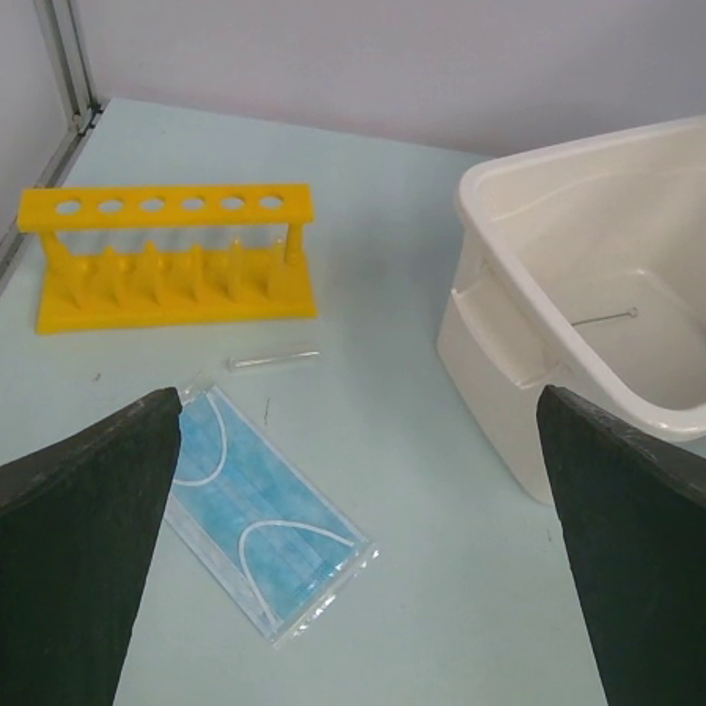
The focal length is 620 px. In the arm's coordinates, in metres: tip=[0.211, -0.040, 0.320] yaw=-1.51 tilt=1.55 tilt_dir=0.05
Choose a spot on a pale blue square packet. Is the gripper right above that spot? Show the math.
Pale blue square packet: at (282, 549)
Going straight down, the gripper lands at: (297, 662)
Offset right in the picture ~ -0.016 m
Offset up in the picture ~ 0.072 m
Picture right, in the arm's axes = (cos(yaw), sin(yaw)) = (cos(-1.51), sin(-1.51)) = (0.061, -0.998)
Picture up, in the arm's axes = (-sin(yaw), cos(yaw)) = (0.998, 0.061)
Move = offset right * picture right + offset up * picture up = -0.016 * (0.061, -0.998) + 0.072 * (0.998, 0.061) = (0.071, 0.020) m
Goal = tip + move = (0.211, -0.040) + (0.071, 0.020) = (0.282, -0.020) m
Length of the move = sqrt(0.071**2 + 0.020**2) = 0.074 m
Lined up (within 0.02 m)? 0.074 >= 0.02, so no
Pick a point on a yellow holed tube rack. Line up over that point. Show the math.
Yellow holed tube rack: at (236, 282)
Going straight down, the gripper lands at: (297, 662)
Offset right in the picture ~ -0.072 m
Offset up in the picture ~ 0.292 m
Picture right, in the arm's axes = (cos(yaw), sin(yaw)) = (cos(-1.51), sin(-1.51)) = (0.061, -0.998)
Picture up, in the arm's axes = (-sin(yaw), cos(yaw)) = (0.998, 0.061)
Move = offset right * picture right + offset up * picture up = -0.072 * (0.061, -0.998) + 0.292 * (0.998, 0.061) = (0.287, 0.090) m
Goal = tip + move = (0.211, -0.040) + (0.287, 0.090) = (0.498, 0.050) m
Length of the move = sqrt(0.287**2 + 0.090**2) = 0.301 m
Lined up before the move (within 0.02 m)? 0.301 >= 0.02, so no
